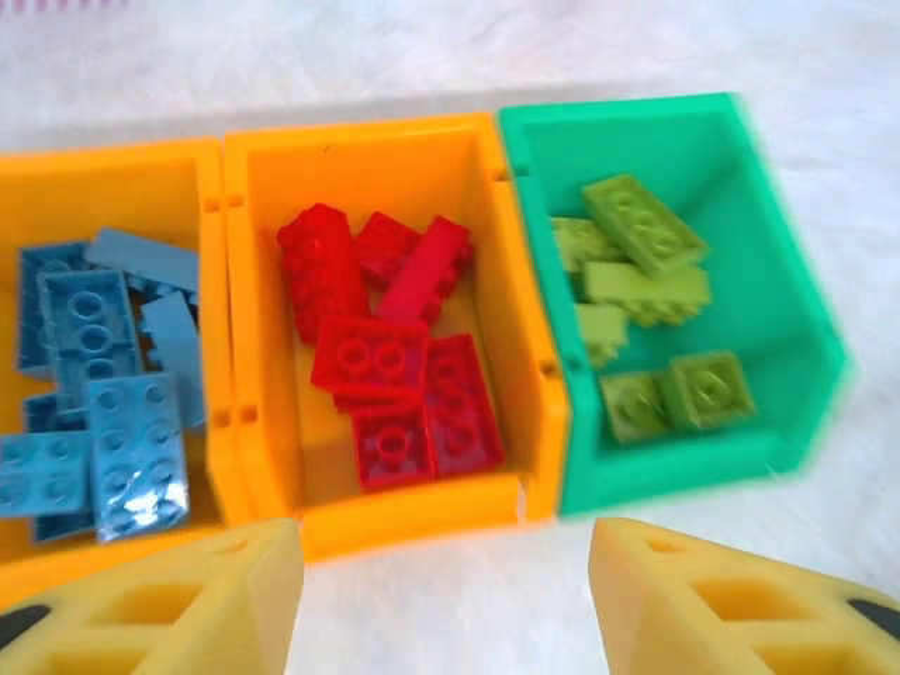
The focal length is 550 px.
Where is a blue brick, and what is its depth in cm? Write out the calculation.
Location: (138, 474)
Opposite edges: (128, 377), (144, 532)
Apparent size = sqrt((144 - 128)^2 + (532 - 377)^2) = 156 px
Real size ≈ 6.1 cm
Distance = focal length * real size / apparent size = 550 * 6.1 / 156 = 21.5 cm
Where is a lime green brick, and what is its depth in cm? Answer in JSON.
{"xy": [657, 239], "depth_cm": 27.6}
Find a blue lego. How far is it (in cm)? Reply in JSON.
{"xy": [170, 326], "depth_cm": 24.9}
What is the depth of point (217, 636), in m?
0.061
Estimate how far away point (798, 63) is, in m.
0.383
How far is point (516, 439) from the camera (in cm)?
24.7
